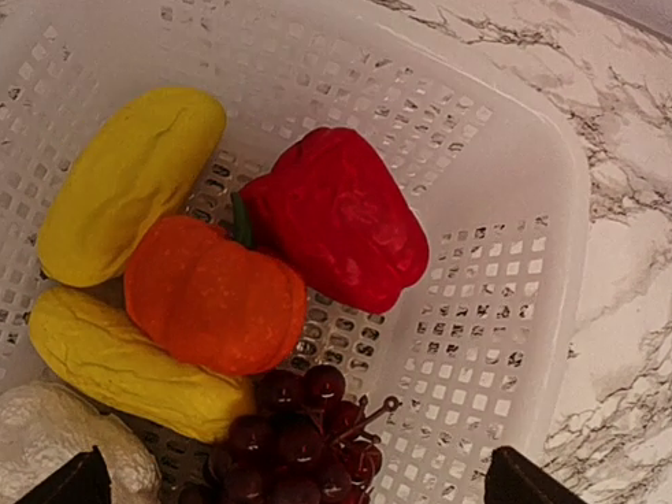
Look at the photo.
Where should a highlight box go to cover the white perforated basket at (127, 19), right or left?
Left
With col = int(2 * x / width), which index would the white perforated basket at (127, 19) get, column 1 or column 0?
Column 0
